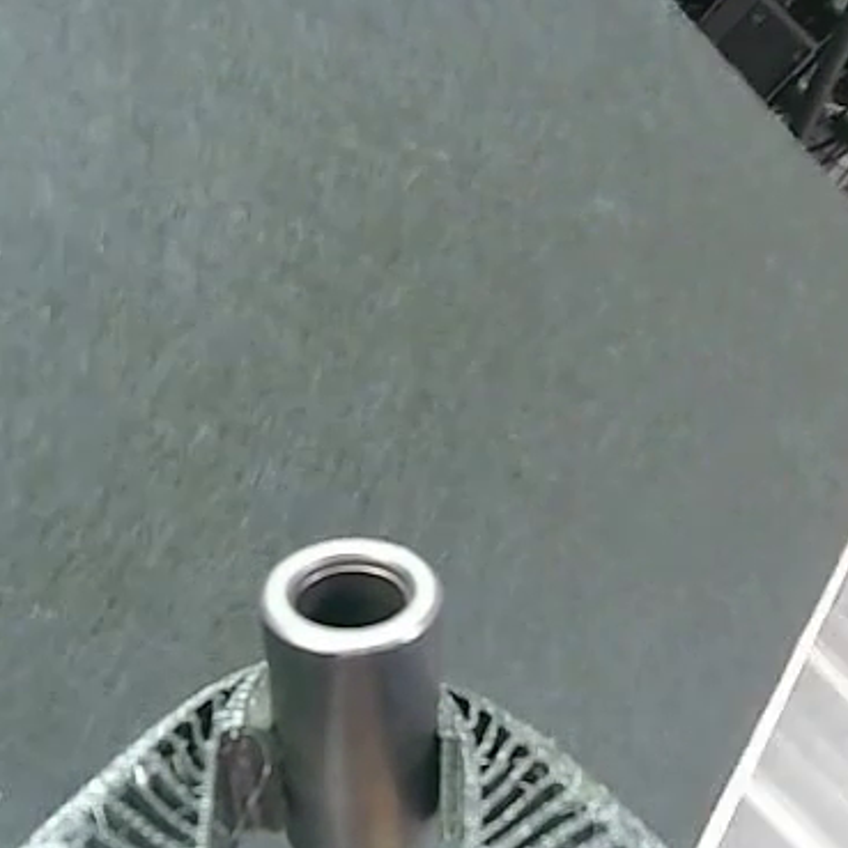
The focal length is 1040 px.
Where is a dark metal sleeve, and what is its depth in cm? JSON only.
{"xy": [355, 708], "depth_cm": 10.9}
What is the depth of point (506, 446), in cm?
24.5
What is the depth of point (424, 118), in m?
0.277
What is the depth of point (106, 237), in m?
0.215
